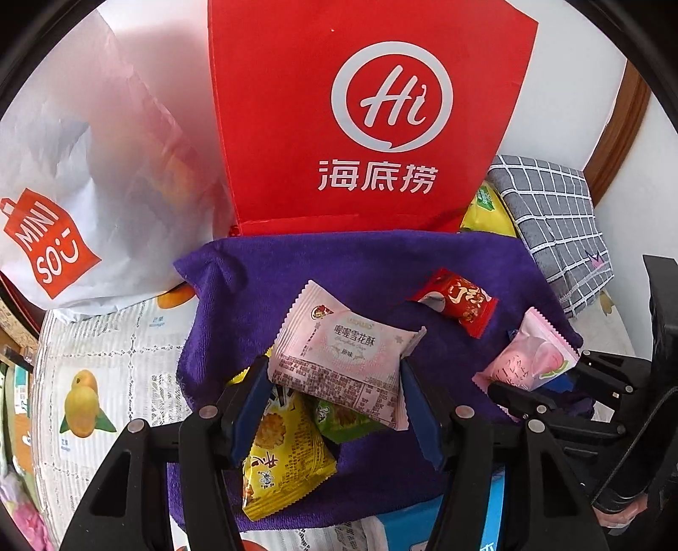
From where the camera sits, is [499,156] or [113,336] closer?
[113,336]

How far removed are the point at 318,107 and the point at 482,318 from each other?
207 mm

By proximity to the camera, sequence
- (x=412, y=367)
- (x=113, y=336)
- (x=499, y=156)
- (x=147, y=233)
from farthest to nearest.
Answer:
(x=499, y=156)
(x=113, y=336)
(x=147, y=233)
(x=412, y=367)

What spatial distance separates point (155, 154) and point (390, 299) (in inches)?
8.67

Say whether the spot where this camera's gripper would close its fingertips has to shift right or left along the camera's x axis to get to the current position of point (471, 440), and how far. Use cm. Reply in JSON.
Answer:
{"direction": "right", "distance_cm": 3.9}

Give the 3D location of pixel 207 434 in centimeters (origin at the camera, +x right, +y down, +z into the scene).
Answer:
(-3.7, 4.0, 6.1)

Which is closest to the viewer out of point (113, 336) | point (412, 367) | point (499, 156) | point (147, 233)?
point (412, 367)

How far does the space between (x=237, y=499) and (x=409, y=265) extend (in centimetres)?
23.1

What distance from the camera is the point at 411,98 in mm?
128

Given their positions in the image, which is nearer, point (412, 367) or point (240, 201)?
point (412, 367)

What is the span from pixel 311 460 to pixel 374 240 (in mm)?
179

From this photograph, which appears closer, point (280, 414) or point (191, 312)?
point (280, 414)

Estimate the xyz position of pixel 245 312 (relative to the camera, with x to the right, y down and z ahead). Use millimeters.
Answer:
(-70, 14, 197)

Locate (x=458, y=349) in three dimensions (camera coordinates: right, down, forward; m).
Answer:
(0.106, 0.046, 0.201)

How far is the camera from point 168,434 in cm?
6.3

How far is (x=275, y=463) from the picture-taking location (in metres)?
0.107

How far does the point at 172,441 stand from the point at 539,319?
208 mm

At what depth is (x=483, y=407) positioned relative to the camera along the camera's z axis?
174 millimetres

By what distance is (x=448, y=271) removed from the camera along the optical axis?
9.19 inches

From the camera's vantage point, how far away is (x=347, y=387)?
0.346 ft

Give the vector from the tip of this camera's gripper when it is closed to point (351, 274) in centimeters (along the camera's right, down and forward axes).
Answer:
(1.6, -5.3, 9.9)

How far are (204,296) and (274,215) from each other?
0.084m

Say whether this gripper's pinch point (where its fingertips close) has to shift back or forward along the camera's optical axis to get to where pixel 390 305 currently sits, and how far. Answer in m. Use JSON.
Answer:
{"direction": "forward", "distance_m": 0.089}

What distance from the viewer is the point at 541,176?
10.73 inches

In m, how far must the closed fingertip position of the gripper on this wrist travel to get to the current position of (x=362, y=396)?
0.030

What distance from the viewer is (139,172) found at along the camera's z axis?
0.118 metres

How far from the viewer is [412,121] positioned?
0.472 feet
